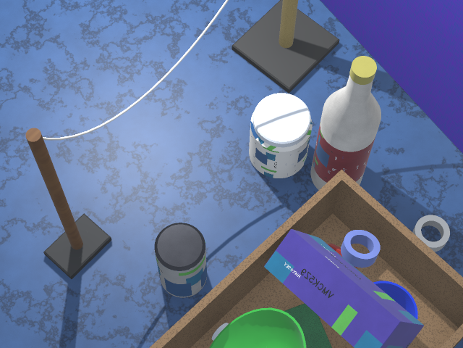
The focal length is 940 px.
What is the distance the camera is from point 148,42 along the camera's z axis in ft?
4.848

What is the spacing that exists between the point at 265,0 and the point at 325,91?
7.54 inches

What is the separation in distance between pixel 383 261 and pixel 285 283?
215 millimetres

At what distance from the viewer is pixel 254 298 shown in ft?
4.267

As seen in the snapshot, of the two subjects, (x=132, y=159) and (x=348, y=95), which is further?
(x=132, y=159)

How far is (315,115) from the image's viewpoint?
1425 millimetres

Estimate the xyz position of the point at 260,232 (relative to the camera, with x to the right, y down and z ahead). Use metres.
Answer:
(0.042, 0.083, 1.345)

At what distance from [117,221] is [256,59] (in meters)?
0.333

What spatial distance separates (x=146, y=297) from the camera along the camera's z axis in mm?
1303

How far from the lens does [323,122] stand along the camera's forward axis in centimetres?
122.2

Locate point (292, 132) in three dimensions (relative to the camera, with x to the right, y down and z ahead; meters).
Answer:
(0.084, -0.057, 1.285)

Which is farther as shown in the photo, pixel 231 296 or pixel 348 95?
pixel 231 296

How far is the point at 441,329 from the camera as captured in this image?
1284 mm

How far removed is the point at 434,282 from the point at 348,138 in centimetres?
22.8

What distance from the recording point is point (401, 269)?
1.298 m

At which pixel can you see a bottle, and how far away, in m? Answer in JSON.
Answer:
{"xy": [347, 127], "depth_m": 1.188}

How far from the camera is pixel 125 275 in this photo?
131.6 centimetres

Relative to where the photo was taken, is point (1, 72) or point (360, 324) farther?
point (1, 72)
